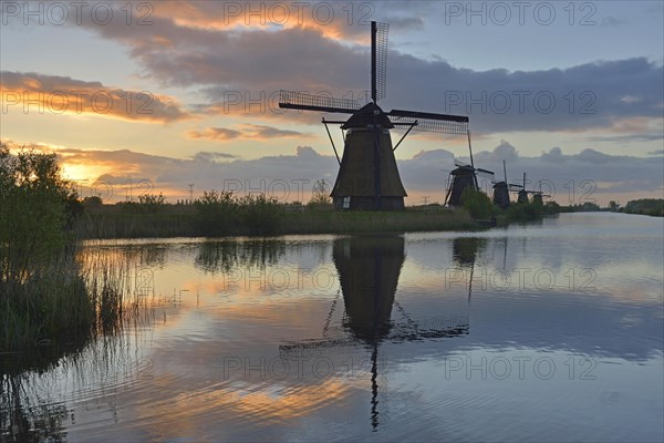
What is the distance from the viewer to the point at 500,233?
165 ft

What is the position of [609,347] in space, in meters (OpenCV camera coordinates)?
(5.32, 2.41, 11.33)

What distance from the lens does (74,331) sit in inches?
476

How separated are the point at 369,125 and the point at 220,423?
42.1 metres

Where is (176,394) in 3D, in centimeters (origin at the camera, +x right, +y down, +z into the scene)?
(-218, 243, 828)

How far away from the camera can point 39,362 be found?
9984 millimetres

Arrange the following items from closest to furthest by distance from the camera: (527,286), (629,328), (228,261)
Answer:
1. (629,328)
2. (527,286)
3. (228,261)

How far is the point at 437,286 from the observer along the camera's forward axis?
1919 cm

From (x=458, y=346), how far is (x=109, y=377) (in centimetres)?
627

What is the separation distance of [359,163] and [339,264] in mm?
23667

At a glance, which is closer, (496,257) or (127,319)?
(127,319)

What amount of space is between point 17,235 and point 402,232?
3804 cm

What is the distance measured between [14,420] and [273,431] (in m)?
3.35

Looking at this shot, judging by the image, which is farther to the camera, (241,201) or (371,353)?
(241,201)

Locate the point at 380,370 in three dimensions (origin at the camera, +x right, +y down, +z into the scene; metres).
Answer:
(0.78, 2.41, 9.54)

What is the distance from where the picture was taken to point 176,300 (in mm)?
16438

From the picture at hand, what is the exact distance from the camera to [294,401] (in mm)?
8031

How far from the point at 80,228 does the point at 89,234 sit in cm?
51

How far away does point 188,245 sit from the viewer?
3394cm

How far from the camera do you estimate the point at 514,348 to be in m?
11.2

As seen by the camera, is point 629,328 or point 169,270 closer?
point 629,328

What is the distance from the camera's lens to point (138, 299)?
16438mm

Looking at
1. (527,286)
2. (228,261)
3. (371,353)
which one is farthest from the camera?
(228,261)
